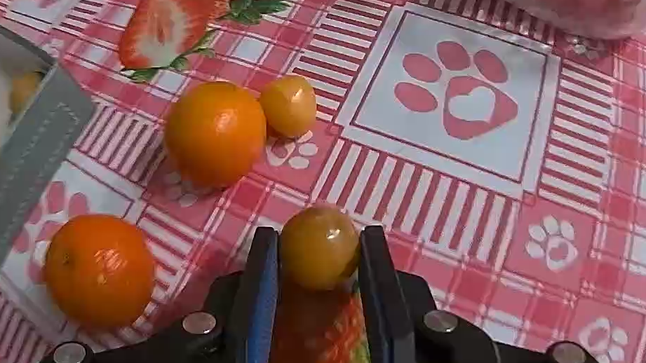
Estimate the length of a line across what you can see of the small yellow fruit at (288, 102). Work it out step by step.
Physical span ≈ 2.1 cm
Edge pixels: (280, 77), (300, 135)
Apparent span = √((300 − 280)² + (135 − 77)²) = 61 px
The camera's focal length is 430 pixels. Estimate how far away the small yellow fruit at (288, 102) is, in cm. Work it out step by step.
Distance = focal length × physical span ÷ apparent span = 430 × 2.1 ÷ 61 = 14.8 cm
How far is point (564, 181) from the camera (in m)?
0.133
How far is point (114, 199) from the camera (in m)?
0.154
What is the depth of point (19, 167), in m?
0.142
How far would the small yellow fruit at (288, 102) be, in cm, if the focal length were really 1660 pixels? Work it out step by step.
Distance = focal length × physical span ÷ apparent span = 1660 × 2.1 ÷ 61 = 57.1 cm
